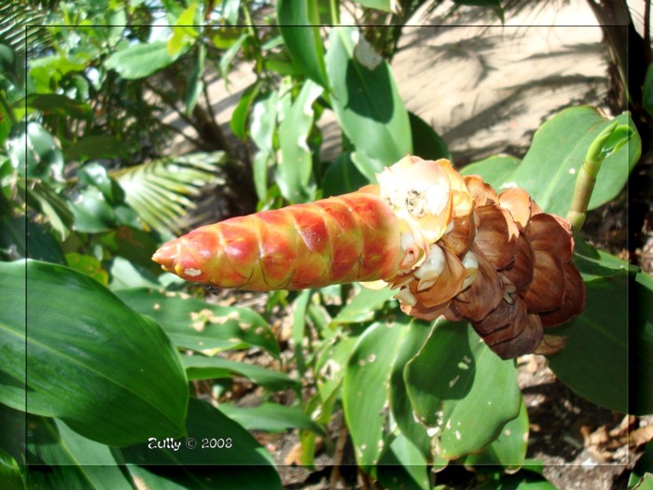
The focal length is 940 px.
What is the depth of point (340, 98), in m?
0.557
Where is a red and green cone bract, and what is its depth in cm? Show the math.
Position in the image: (407, 253)
Edge pixels: (164, 245), (575, 268)
Span in the image = sqrt((575 - 164)^2 + (268 - 245)^2) = 412 px
Real span ≈ 14.9 cm
Distance = focal length * real span / span in the image = 940 * 14.9 / 412 = 34.0 cm
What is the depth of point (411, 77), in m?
0.592
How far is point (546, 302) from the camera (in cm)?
39.1
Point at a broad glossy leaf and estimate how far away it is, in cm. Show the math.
Position in the image: (201, 321)
Edge pixels: (116, 293), (278, 345)
Span in the image = sqrt((278 - 116)^2 + (345 - 293)^2) = 170 px
Real span ≈ 10.7 cm
Distance = focal length * real span / span in the image = 940 * 10.7 / 170 = 59.2 cm
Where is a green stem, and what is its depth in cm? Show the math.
Position in the image: (588, 178)
Edge pixels: (574, 233), (615, 121)
Span in the image = sqrt((615 - 574)^2 + (233 - 121)^2) = 119 px
Real span ≈ 5.0 cm
Distance = focal length * real span / span in the image = 940 * 5.0 / 119 = 39.5 cm
